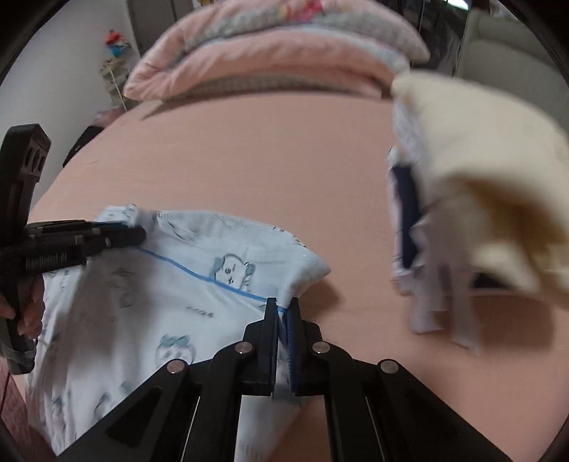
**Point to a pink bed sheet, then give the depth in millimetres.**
(x=266, y=178), 197 mm

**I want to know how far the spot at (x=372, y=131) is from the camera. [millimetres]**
It's roughly 239 mm from the lens.

